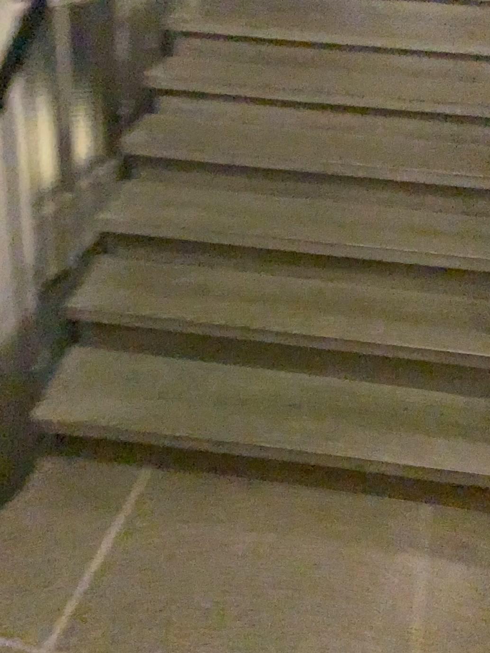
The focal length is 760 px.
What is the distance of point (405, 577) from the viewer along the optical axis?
182 centimetres

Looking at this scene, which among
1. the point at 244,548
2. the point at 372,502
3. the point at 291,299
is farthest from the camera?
the point at 291,299

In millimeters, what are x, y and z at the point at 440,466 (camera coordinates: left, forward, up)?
(-499, 1977, -356)

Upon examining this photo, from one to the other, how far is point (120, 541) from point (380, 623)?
0.62m

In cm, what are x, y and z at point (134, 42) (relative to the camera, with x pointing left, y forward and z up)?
(54, 361, 138)

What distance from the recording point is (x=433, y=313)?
2302mm

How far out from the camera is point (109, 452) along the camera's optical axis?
6.90ft

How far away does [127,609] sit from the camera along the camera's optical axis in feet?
5.49

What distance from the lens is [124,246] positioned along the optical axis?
2445mm

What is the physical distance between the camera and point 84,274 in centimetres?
232

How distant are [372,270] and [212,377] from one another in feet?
2.09

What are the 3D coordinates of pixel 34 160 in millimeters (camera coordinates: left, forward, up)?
(555, 1962, 438)

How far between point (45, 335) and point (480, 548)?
1567 millimetres

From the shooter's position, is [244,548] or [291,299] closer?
[244,548]

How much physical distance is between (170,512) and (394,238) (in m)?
1.10

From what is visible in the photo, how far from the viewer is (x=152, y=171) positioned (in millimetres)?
2604

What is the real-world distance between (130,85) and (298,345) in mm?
2051

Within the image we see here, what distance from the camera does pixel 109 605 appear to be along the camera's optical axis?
1.68 metres

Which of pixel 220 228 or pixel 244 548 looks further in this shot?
pixel 220 228

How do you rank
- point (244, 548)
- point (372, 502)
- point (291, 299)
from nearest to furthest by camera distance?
1. point (244, 548)
2. point (372, 502)
3. point (291, 299)

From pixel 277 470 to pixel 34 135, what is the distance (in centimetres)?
110

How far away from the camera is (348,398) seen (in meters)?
2.16
